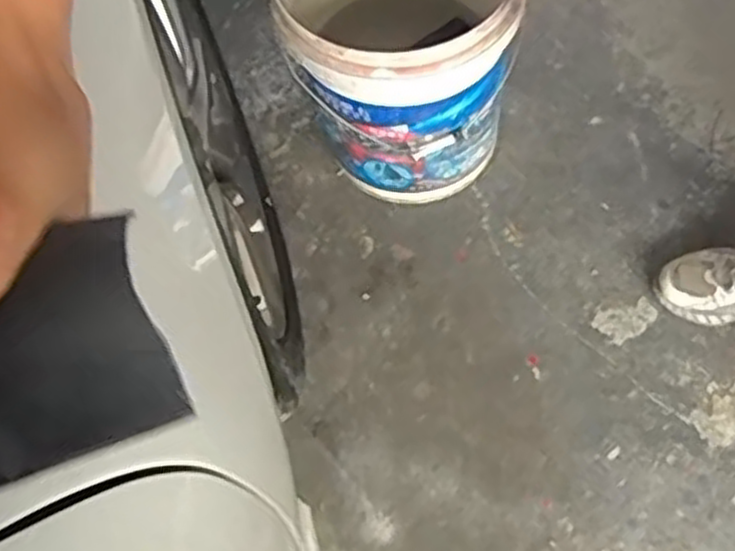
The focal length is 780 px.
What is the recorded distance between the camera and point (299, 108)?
4.191ft

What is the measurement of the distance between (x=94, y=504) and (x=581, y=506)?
0.793 metres

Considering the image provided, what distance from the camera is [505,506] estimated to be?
3.220 ft

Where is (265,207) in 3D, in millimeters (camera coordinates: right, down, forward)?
(-139, -98, 1137)

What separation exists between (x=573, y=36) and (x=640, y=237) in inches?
14.58

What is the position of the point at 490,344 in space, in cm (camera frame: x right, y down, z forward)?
(17.5, 9.5, 107.0)

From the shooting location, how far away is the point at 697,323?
3.411 feet

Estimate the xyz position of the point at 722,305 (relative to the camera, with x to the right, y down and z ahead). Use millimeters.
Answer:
(481, 41, 1003)

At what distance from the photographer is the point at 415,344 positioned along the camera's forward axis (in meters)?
1.082

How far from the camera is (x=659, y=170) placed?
114.3 centimetres

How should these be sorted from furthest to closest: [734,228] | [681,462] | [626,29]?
[626,29]
[734,228]
[681,462]

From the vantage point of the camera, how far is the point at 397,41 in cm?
108.3

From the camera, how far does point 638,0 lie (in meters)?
1.260

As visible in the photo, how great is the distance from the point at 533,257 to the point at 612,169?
193 mm

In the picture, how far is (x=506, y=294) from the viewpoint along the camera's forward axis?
1.093m

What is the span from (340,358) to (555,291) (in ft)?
1.035

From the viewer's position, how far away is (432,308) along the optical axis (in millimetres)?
1099

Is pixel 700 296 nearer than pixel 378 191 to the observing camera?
Yes

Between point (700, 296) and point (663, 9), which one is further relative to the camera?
point (663, 9)

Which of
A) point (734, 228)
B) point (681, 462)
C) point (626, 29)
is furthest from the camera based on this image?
point (626, 29)

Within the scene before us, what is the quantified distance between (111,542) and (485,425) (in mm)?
782

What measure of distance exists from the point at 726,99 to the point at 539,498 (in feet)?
2.276

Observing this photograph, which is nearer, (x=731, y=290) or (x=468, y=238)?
(x=731, y=290)
